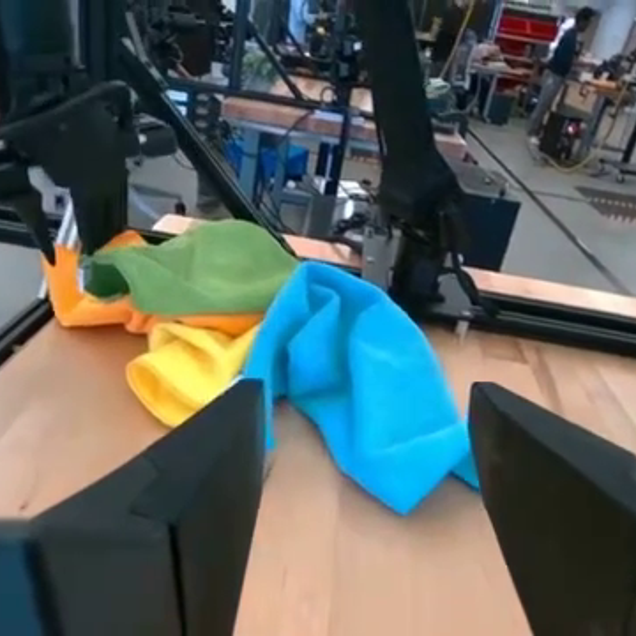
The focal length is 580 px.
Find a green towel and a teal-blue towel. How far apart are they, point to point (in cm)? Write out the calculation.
Green towel: pixel (216, 271), depth ≈ 52.2 cm
Teal-blue towel: pixel (341, 359), depth ≈ 47.9 cm
Difference in the image plane ≈ 13.5 cm
Depth difference = 52.2 - 47.9 = 4.3 cm
Total distance = √(difference in the image plane² + depth difference²) = √(13.5² + 4.3²) = 14.2 cm
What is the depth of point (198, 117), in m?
1.830
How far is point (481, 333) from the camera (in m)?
0.650
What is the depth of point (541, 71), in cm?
499.6
